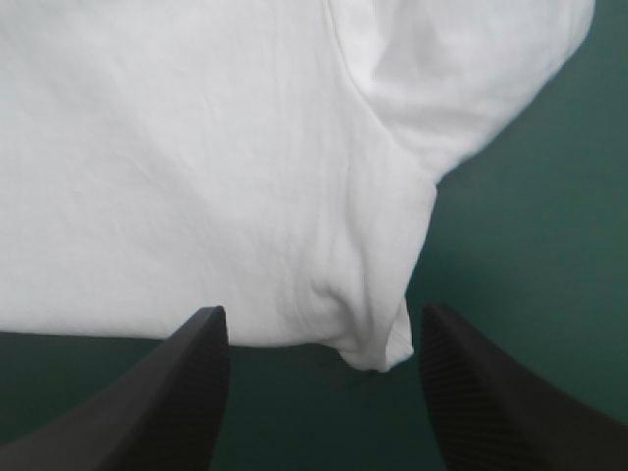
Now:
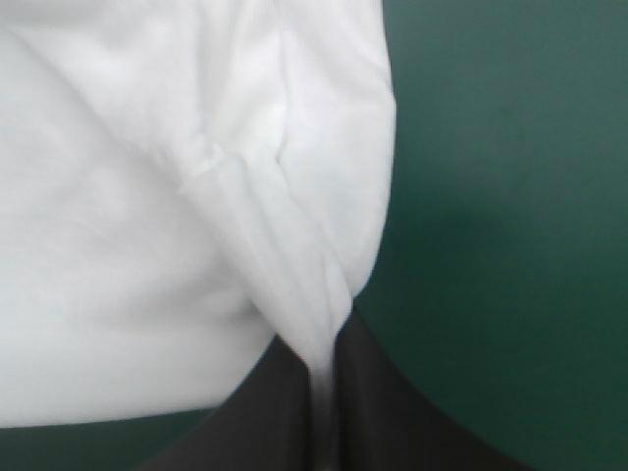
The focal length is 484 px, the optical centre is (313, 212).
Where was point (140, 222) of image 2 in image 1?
[186, 166]
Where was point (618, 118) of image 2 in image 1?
[587, 138]
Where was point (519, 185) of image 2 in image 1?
[503, 184]
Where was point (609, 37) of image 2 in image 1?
[583, 73]
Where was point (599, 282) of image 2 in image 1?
[564, 279]
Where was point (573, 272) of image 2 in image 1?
[543, 267]
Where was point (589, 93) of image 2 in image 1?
[564, 115]
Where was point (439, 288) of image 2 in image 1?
[426, 266]
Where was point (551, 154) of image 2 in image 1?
[531, 161]
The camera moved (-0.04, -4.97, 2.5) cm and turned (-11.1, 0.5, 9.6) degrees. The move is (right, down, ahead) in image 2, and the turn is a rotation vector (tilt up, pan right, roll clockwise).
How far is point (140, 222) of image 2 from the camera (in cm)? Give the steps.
Same point in image 1: (186, 166)
Lens distortion: small
Without the rotation = (186, 166) rotated by (11.1, -0.5, -9.6) degrees = (163, 92)
Parallax in y = 92 − 222 = -130 px
Pixels from centre = 92 − 212 = -120 px
Depth = (focal length × move down − pixels from centre × move ahead) ÷ parallax = (484 × (-4.97) − (-120) × 2.5) ÷ (-130) = (-2405.48 − (-300)) ÷ (-130) = -2105.48 ÷ (-130) = 16.2 cm
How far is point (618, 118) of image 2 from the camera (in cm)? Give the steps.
Same point in image 1: (587, 138)
Lens distortion: small
Without the rotation = (587, 138) rotated by (11.1, -0.5, -9.6) degrees = (573, -9)
Parallax in y = -9 − 118 = -127 px
Pixels from centre = -9 − 212 = -221 px
Depth = (focal length × move down − pixels from centre × move ahead) ÷ parallax = (484 × (-4.97) − (-221) × 2.5) ÷ (-127) = (-2405.48 − (-552.5)) ÷ (-127) = -1852.98 ÷ (-127) = 14.6 cm
